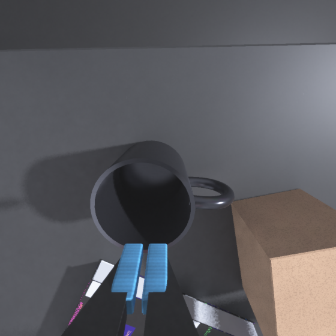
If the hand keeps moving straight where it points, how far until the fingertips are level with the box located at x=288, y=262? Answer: Approximately 0.027 metres
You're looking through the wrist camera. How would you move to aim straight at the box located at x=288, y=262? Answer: Right 0.093 metres, then down 0.031 metres
